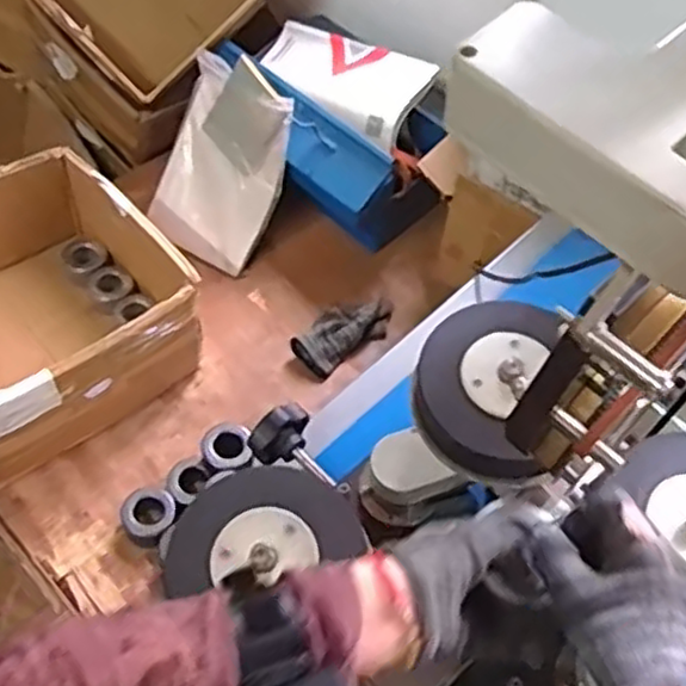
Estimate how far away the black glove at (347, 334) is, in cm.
113.5
